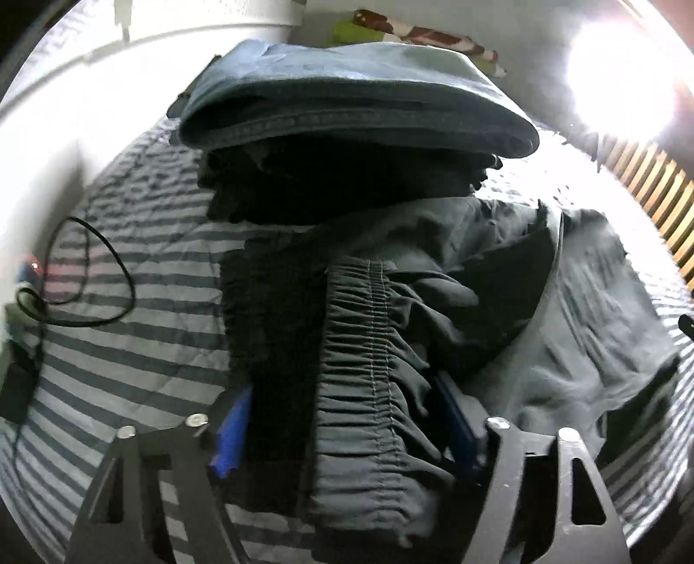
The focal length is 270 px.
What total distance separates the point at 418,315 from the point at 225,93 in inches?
6.22

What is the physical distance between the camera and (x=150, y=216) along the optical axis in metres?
0.22

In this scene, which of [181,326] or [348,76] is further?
[181,326]

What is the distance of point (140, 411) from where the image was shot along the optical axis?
12.4 cm

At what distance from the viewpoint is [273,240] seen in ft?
0.67

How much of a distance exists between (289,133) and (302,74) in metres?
0.04

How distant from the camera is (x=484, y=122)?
14.1cm

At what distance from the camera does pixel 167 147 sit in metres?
0.31

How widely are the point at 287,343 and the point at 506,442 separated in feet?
0.32

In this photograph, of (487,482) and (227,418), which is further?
(227,418)

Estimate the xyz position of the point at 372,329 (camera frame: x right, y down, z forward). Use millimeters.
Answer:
(9, 15, 105)

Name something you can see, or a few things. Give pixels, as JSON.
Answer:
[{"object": "black cable", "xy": [87, 282]}]

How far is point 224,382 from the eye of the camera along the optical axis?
14.4 cm

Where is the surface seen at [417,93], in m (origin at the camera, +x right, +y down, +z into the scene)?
(0.042, -0.123, 0.128)

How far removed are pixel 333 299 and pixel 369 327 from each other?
0.02 metres

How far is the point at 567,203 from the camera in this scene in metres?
0.30

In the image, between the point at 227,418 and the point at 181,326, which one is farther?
the point at 181,326

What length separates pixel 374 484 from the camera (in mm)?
61
